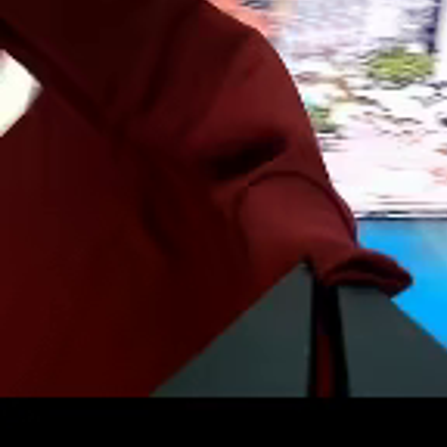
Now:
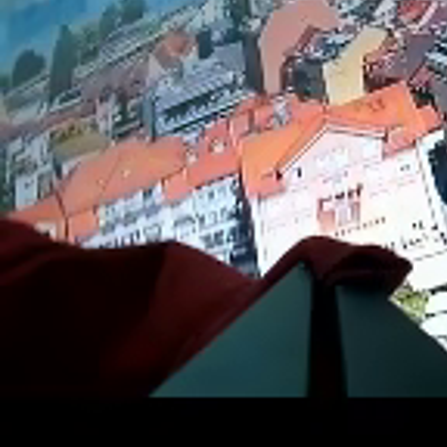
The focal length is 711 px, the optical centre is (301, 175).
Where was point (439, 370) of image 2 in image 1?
on the gripper
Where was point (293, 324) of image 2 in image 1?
on the gripper
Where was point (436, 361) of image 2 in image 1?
on the gripper
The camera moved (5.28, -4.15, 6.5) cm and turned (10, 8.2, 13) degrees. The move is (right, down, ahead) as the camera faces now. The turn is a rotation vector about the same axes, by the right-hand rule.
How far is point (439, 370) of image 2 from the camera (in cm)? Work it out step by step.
Same point in image 1: it moves with the camera, so can't triangulate
Estimated depth: about 10.7 cm
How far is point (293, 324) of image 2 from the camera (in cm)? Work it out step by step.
Same point in image 1: it moves with the camera, so can't triangulate
Estimated depth: about 12.5 cm
